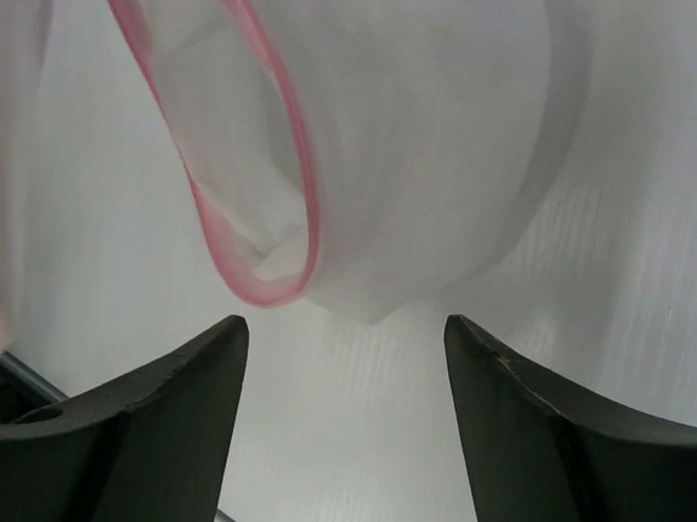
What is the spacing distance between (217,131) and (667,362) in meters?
0.254

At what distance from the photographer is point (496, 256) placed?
197mm

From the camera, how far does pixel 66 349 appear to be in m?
0.408

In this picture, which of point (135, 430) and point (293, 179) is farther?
point (293, 179)

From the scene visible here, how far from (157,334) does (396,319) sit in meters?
0.191

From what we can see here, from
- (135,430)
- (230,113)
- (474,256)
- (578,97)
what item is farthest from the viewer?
(230,113)

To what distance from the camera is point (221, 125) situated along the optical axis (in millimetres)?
285

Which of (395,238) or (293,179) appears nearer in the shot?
(395,238)

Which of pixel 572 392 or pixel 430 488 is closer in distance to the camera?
pixel 572 392

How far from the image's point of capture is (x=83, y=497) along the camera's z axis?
0.060 m

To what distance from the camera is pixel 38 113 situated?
0.414 meters

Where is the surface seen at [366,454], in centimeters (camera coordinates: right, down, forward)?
(0.9, 9.8, 24.0)

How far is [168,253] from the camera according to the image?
0.321 metres

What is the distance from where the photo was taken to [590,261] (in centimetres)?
17.7

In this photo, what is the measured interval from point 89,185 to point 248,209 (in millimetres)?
178

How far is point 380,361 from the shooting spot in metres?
0.232

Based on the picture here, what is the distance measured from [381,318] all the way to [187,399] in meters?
0.143

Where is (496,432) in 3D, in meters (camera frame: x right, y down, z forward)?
(0.031, 0.036, 0.100)

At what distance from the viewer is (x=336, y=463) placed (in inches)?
9.86

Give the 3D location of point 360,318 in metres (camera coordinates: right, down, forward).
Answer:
(0.006, 0.029, 0.237)

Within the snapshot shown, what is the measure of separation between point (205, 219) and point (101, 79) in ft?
0.527

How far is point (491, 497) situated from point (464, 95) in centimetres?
15.9

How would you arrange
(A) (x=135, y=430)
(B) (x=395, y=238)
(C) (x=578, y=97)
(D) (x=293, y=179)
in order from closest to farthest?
(A) (x=135, y=430) < (C) (x=578, y=97) < (B) (x=395, y=238) < (D) (x=293, y=179)
